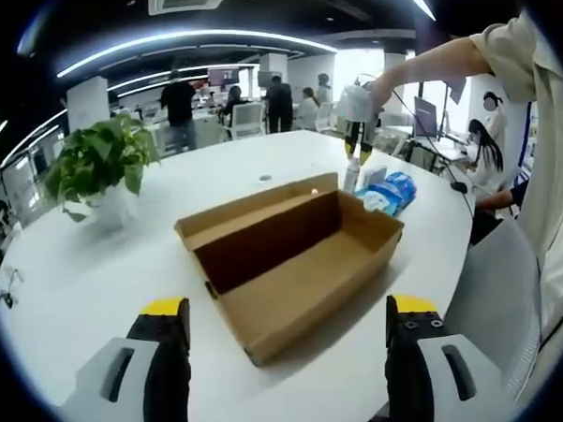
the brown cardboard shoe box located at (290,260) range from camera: 34.2 cm
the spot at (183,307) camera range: 9.2 cm
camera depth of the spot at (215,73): 259.0 cm
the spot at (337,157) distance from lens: 82.5 cm
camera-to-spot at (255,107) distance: 250.1 cm
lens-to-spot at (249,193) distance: 55.5 cm
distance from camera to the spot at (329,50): 439.6 cm
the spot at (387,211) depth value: 41.9 cm
